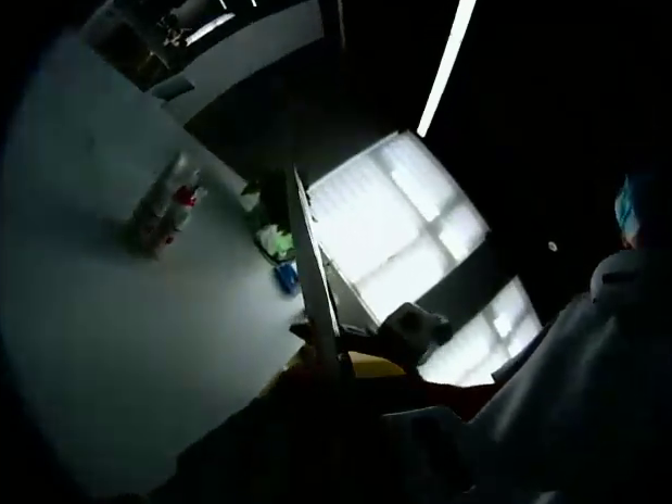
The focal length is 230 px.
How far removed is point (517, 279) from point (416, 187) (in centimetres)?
186.5

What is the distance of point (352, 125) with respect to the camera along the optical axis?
2.640 metres

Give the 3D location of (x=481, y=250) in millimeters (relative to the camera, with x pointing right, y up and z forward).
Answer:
(1789, 16, 2438)

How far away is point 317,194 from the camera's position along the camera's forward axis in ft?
8.761

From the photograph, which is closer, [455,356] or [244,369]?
[244,369]

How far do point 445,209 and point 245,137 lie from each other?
107.31 inches

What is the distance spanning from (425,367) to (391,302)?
0.936 m

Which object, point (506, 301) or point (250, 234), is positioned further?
point (506, 301)

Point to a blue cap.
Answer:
(633, 201)

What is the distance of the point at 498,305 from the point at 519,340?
0.729 m

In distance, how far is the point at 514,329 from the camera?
230.5 cm

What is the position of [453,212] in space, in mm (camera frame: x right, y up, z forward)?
(1429, 484, 2531)

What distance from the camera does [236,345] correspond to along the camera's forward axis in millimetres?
409

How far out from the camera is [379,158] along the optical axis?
2670mm

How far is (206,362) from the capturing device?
0.999 feet

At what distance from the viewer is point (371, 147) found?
8.618ft

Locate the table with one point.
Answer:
[101,315]

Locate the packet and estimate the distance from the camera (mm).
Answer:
(286, 277), 950 mm

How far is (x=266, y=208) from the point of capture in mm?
1061

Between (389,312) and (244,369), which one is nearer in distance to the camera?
(244,369)
